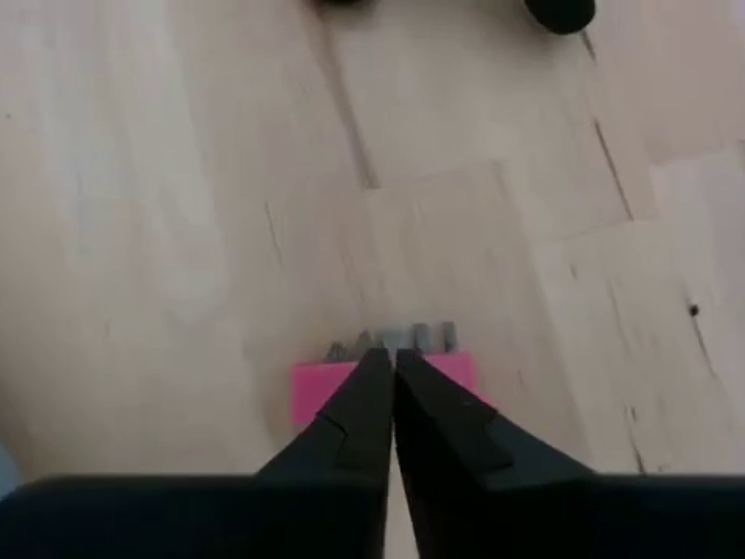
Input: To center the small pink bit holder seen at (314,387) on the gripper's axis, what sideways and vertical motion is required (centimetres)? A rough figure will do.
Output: 2 cm to the left, 2 cm down.
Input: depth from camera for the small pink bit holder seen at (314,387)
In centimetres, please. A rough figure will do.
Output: 14 cm.
